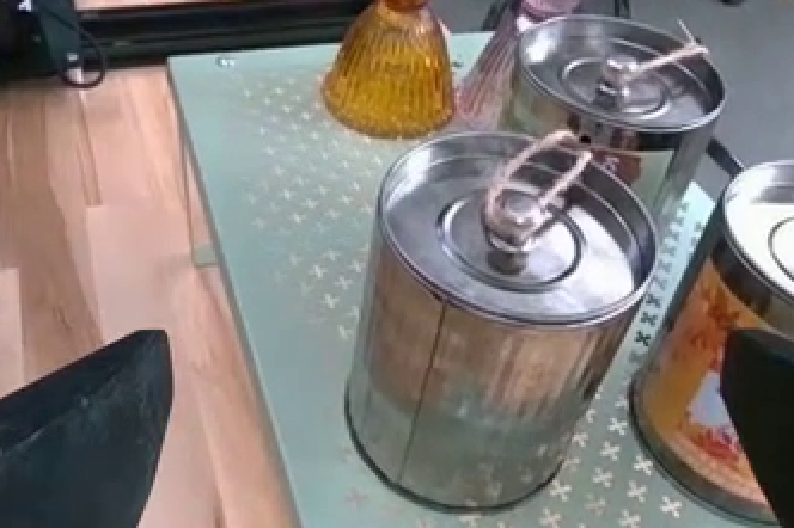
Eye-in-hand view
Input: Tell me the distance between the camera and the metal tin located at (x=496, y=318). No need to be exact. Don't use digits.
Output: Nineteen centimetres.
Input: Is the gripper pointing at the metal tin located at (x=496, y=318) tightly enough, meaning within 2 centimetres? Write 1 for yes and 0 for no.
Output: 0
